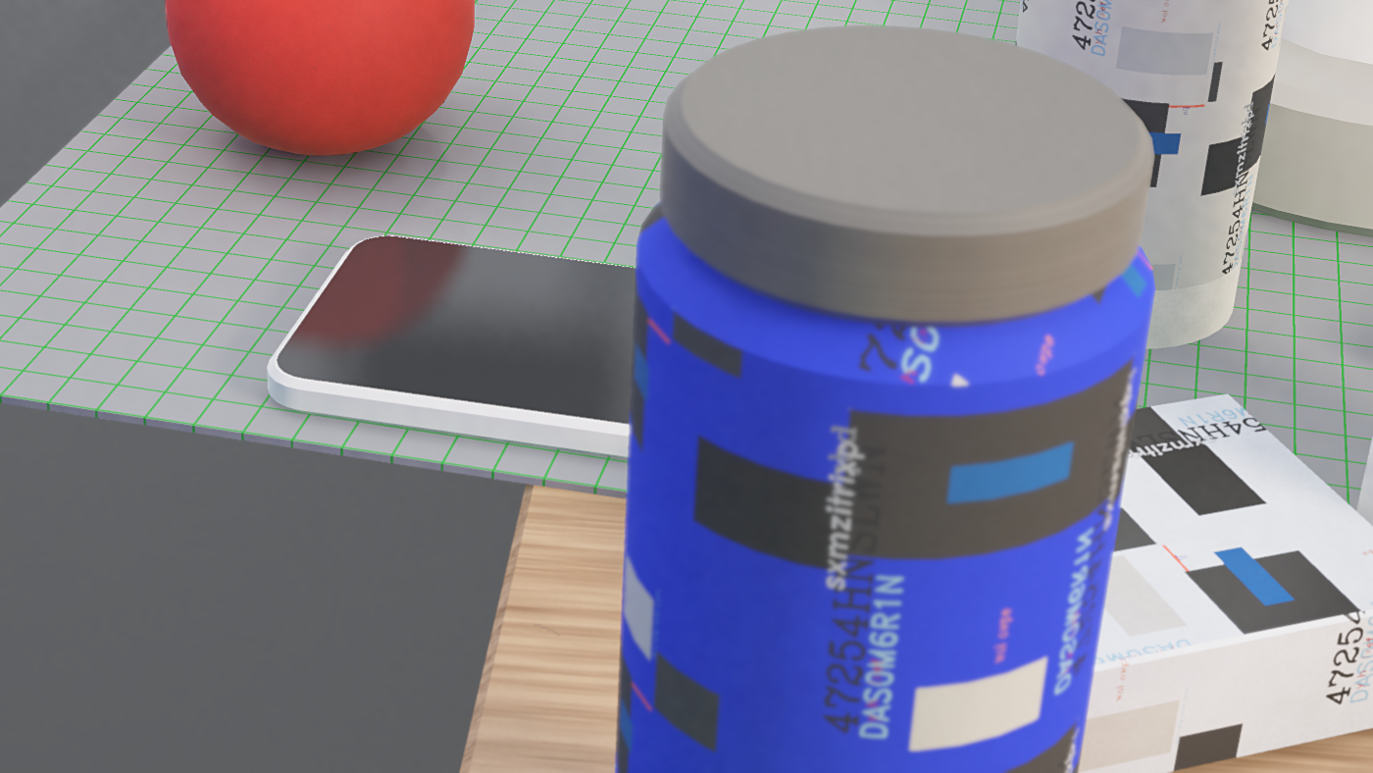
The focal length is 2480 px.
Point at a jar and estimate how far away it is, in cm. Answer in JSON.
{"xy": [879, 407], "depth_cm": 29.0}
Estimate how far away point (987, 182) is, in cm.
28.9
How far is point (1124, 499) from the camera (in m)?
0.455
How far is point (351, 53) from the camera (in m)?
0.590
